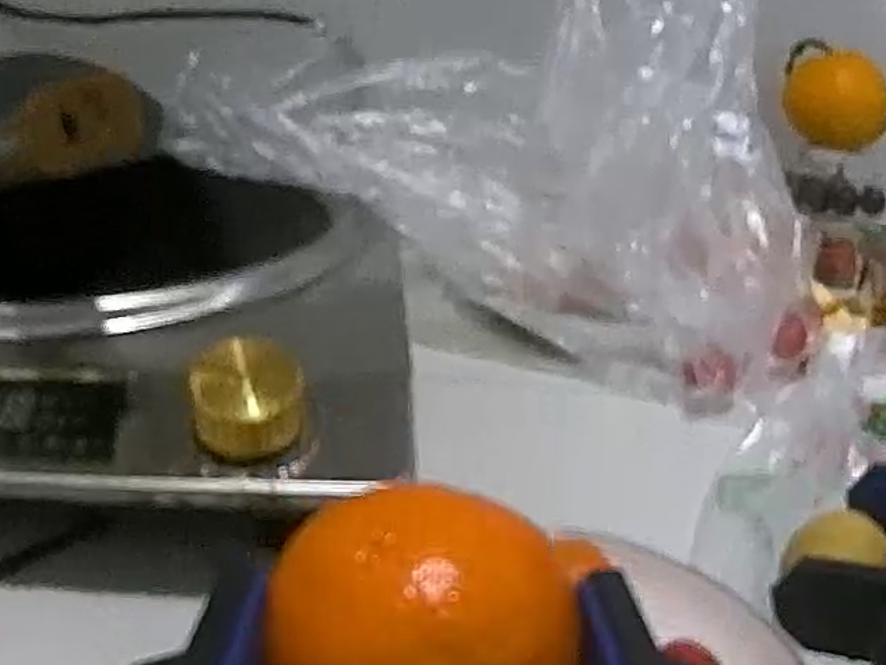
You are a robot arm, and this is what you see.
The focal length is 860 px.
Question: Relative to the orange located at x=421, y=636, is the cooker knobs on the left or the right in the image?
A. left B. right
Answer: A

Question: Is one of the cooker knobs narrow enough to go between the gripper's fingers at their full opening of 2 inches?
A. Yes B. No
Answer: A

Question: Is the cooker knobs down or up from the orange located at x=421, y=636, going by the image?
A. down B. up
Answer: B

